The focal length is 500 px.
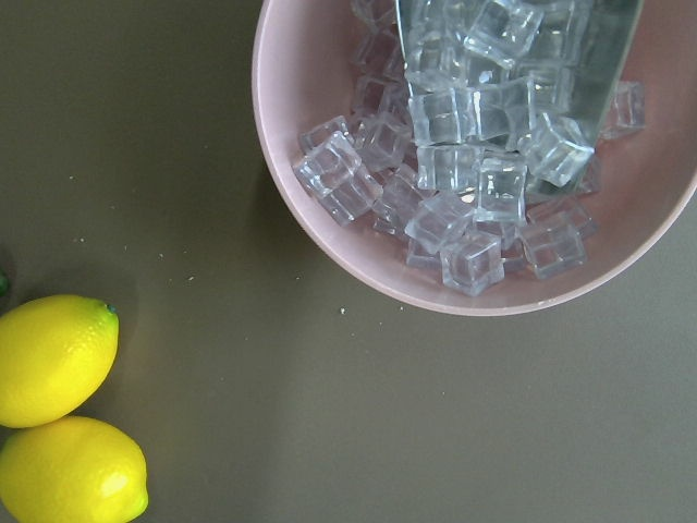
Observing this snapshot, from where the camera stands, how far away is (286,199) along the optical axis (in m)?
0.221

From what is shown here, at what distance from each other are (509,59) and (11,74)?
0.976 feet

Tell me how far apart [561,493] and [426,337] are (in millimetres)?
141

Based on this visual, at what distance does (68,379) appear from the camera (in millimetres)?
276

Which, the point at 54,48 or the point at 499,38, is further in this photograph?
the point at 54,48

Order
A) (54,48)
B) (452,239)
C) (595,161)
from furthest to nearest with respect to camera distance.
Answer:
(54,48), (595,161), (452,239)

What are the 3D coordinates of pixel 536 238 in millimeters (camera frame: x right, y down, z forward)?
(91, -11, 246)

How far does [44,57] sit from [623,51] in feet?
1.060

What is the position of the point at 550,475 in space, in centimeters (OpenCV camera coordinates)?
(13.3, 14.4, 33.5)

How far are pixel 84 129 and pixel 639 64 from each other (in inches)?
12.62

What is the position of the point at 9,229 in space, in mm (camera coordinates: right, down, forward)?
(-220, -20, 324)

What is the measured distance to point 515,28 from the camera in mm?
210

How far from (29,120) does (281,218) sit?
0.170 m

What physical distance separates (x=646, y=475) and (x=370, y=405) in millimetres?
190

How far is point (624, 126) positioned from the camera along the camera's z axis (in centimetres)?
25.4

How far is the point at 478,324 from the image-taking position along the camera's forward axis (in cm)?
32.4

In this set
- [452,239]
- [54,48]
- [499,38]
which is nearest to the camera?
[499,38]

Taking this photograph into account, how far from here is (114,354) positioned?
1.005 ft

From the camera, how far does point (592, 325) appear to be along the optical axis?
12.70 inches

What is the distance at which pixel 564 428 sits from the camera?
331 mm

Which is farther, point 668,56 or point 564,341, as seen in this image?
point 564,341

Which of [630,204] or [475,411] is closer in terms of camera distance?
[630,204]

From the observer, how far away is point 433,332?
32.5cm
